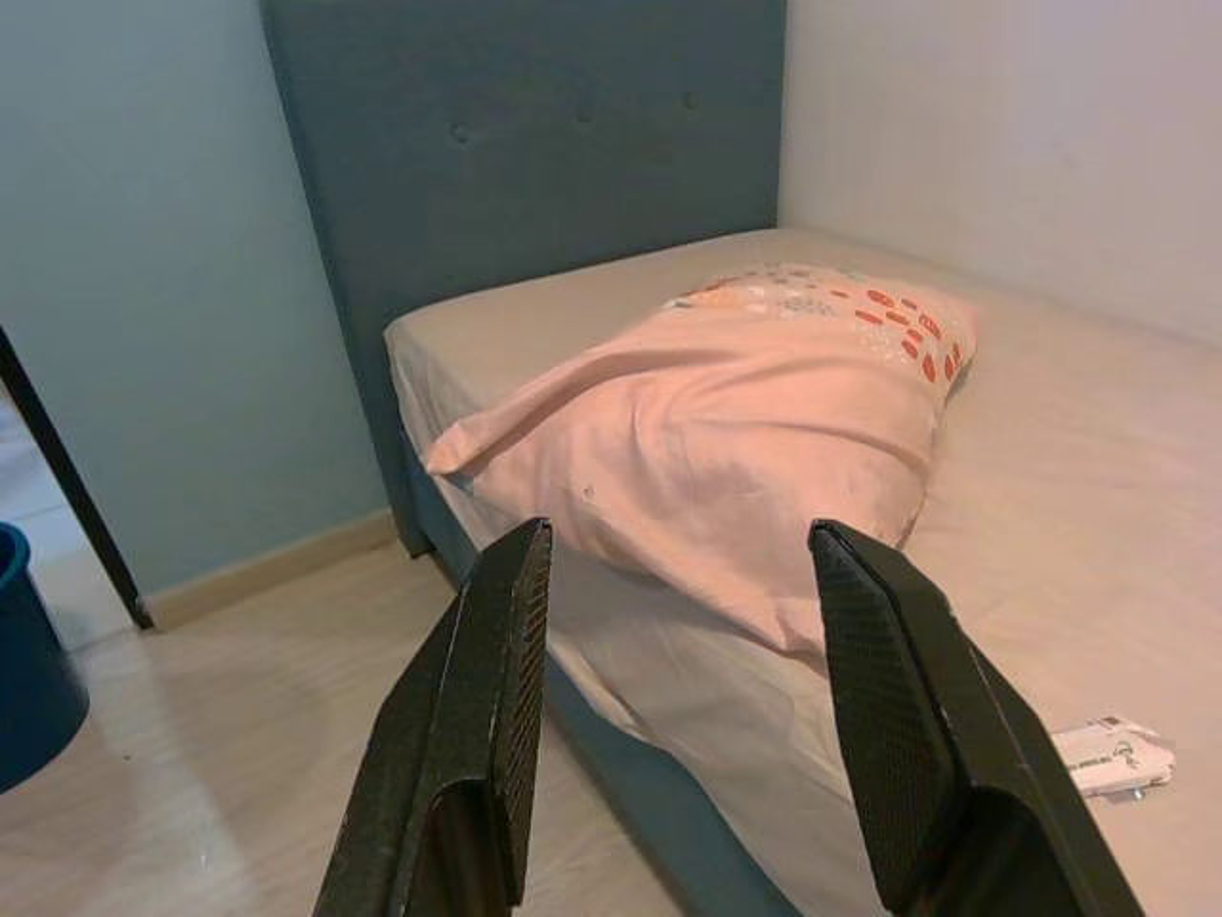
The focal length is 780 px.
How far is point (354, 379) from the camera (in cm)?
124.2
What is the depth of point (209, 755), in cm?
101.9
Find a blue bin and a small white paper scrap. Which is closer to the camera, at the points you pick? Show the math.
Blue bin: pixel (29, 658), depth ≈ 97.4 cm
Small white paper scrap: pixel (1108, 751), depth ≈ 45.6 cm
Compare the depths: 45.6 < 97.4
Closer: small white paper scrap
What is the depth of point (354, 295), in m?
1.107
